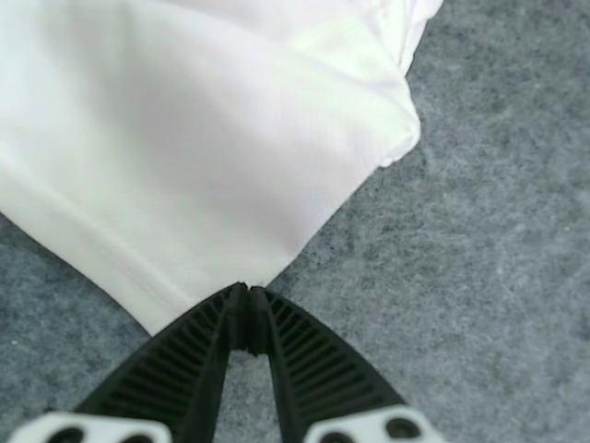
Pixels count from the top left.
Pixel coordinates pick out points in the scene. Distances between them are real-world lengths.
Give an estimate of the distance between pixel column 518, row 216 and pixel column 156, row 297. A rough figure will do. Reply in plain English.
Looks like 11 centimeters.

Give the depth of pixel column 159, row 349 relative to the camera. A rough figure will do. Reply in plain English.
It's 9 centimeters away.

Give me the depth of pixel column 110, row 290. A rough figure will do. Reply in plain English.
Estimated at 13 centimeters.

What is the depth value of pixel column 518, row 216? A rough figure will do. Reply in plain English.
13 centimeters, roughly.

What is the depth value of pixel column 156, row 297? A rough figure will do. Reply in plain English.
12 centimeters or so.

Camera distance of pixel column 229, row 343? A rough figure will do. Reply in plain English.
I'd estimate 11 centimeters.

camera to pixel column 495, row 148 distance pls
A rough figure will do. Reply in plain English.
I'd say 13 centimeters.

